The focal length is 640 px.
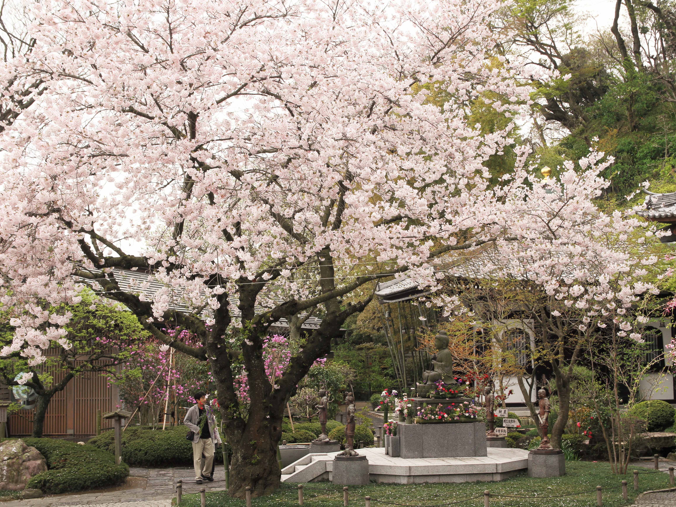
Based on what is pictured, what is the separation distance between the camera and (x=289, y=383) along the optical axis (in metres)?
9.87

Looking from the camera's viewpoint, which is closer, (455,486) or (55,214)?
(55,214)

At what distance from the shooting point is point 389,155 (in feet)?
33.3

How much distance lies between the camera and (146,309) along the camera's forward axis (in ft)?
30.6

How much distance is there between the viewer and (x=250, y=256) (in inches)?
314

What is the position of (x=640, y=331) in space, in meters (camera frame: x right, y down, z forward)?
(6.19, 1.60, 12.97)

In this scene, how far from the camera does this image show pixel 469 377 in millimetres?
17153

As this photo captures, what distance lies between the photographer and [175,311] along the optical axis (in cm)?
941

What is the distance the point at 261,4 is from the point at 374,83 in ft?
6.10

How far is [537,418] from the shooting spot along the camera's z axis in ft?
42.0

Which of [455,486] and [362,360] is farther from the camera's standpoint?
[362,360]

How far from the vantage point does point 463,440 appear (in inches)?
441

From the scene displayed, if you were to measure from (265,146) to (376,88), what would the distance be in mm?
1796

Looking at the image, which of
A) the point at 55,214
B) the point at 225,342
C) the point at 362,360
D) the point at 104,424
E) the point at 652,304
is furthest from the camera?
the point at 362,360

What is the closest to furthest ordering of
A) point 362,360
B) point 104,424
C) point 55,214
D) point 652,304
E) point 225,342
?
point 55,214
point 225,342
point 652,304
point 104,424
point 362,360

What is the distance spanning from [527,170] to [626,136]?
17.3ft

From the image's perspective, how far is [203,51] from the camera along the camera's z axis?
27.4 ft

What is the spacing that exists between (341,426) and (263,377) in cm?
488

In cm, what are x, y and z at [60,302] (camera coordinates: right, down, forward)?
(-346, 61, 809)

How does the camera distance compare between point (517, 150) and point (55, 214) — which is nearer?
point (55, 214)

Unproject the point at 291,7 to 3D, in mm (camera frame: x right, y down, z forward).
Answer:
(-663, -3490, 9113)

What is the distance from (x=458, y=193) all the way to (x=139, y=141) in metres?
9.25

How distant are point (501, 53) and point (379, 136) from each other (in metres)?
15.5
